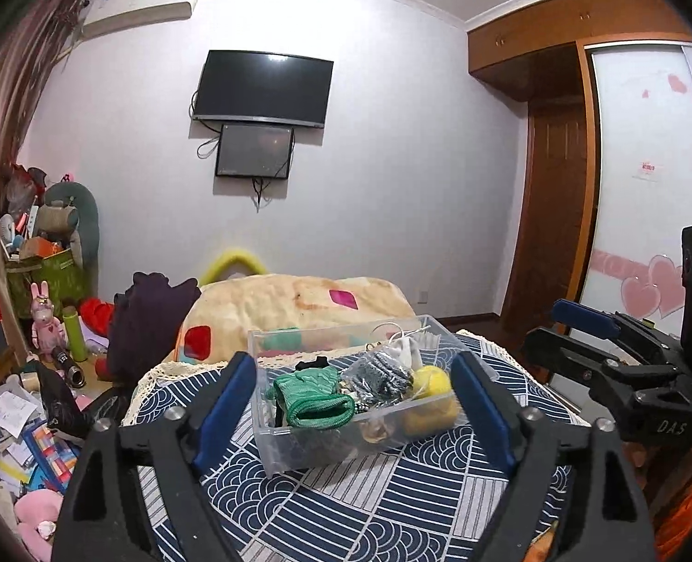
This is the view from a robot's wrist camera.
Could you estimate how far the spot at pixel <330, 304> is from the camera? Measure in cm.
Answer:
82.2cm
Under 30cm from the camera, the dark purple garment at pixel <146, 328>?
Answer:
No
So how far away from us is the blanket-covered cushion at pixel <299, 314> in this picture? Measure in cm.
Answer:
75.6cm
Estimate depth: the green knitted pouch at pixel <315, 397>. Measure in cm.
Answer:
21.6cm
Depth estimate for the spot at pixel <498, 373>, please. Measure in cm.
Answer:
36.2cm
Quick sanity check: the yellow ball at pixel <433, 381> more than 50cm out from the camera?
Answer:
No
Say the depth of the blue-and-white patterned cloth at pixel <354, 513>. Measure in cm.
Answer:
18.7cm
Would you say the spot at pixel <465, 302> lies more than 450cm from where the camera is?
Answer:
No
